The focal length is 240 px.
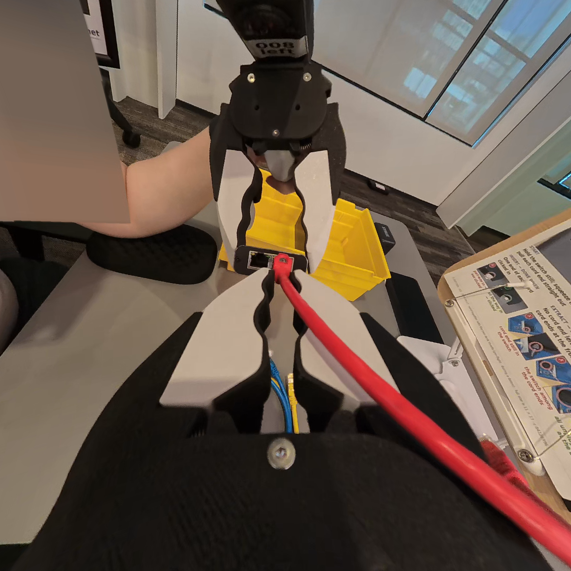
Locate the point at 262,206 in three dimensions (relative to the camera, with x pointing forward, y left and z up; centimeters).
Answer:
(53.8, 5.1, 17.7)

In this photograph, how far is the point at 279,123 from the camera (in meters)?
0.177

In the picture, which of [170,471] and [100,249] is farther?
[100,249]

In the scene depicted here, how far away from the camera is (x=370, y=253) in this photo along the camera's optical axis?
0.494m

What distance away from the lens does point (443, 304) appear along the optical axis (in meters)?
0.373

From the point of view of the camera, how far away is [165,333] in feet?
1.093

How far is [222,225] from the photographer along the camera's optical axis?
0.634 ft

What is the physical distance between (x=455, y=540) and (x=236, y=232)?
7.31 inches

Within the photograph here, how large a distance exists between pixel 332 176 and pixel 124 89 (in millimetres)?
2883

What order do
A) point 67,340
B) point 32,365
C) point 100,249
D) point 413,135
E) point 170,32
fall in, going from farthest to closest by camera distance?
point 413,135 → point 170,32 → point 100,249 → point 67,340 → point 32,365

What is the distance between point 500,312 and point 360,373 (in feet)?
1.230

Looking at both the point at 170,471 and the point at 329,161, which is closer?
the point at 170,471

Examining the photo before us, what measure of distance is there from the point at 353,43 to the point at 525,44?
59.88 inches

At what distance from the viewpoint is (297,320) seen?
116mm

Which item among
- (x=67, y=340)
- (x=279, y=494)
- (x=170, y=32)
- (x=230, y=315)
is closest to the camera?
(x=279, y=494)

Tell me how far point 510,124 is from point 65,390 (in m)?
3.891

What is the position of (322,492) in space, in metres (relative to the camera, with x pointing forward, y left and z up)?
(0.045, -0.007, -0.038)

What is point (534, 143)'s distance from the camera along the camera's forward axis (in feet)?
7.665

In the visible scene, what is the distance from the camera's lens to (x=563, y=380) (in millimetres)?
262

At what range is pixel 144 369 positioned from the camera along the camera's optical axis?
7.2cm

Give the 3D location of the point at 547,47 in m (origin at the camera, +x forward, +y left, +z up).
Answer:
(2.152, -2.337, 2.120)

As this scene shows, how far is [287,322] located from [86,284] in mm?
299

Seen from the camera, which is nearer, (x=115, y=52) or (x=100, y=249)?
(x=100, y=249)
